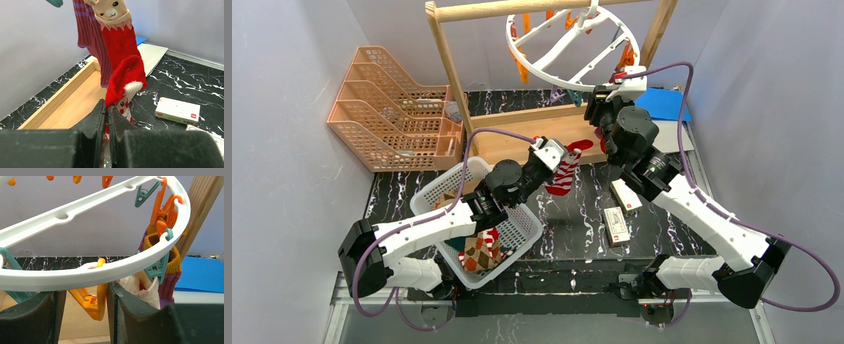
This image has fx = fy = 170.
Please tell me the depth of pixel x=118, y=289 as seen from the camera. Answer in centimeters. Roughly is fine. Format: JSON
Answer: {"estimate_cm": 11}
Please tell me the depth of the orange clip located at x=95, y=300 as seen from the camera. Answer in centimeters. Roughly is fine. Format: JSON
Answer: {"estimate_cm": 14}
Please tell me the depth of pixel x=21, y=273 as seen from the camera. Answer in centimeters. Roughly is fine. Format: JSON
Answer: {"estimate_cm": 9}
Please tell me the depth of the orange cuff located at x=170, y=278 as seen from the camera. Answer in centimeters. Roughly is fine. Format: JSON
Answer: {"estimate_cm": 27}
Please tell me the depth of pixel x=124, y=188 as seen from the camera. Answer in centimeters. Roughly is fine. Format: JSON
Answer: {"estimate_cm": 20}
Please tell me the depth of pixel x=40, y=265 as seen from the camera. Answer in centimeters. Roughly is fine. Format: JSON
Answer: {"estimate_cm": 70}
